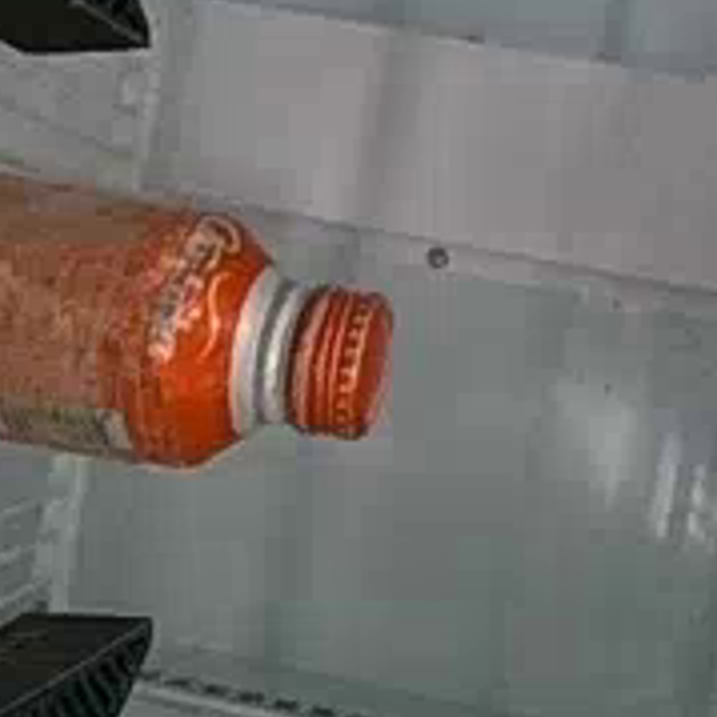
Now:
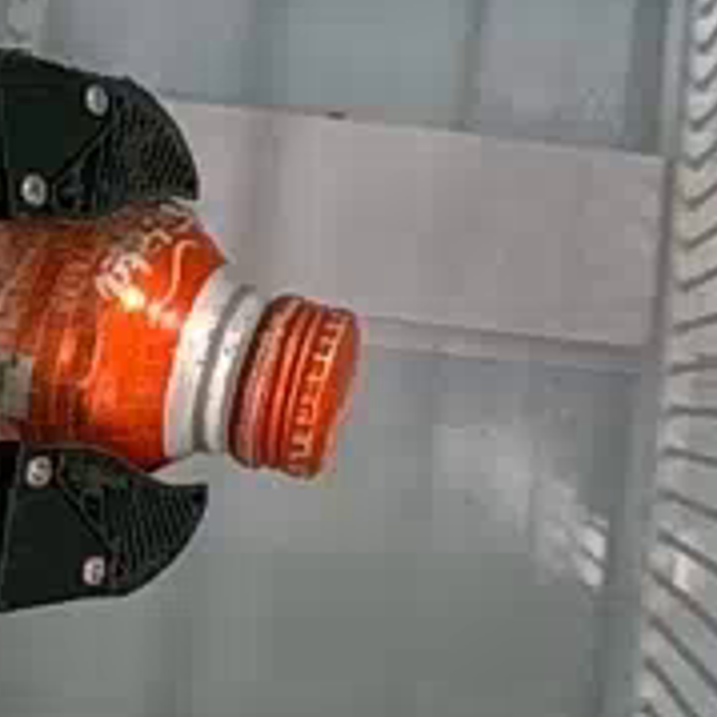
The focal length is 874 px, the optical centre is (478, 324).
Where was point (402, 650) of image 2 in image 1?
[507, 597]
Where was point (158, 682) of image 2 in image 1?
[263, 604]
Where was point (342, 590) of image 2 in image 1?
[450, 530]
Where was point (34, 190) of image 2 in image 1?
moved
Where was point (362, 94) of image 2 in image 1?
[503, 16]
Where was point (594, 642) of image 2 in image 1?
[708, 609]
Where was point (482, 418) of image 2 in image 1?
[607, 365]
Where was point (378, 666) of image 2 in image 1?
[482, 610]
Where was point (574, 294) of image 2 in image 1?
out of view
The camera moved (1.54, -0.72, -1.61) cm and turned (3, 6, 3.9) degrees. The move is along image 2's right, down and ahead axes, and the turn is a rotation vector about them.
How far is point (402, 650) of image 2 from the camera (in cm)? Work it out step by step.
Match in image 1: (507, 597)
Lens distortion: small
With the camera's turn undone = (507, 597) rotated by (-3, -6, -3.9) degrees = (436, 649)
Parallax in x = 436 - 402 = 34 px
Pixels from centre = 436 - 478 = -42 px
Depth = (focal length × move right - pixels from centre × move ahead) / parallax = (874 × 1.54 - (-42) × (-1.61)) / 34 = (1345.96 - 67.62) / 34 = 1278.34 / 34 = 37.6 cm
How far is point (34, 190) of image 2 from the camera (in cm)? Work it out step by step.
Match in image 1: it moved, so can't triangulate
Depth ≈ 13.9 cm
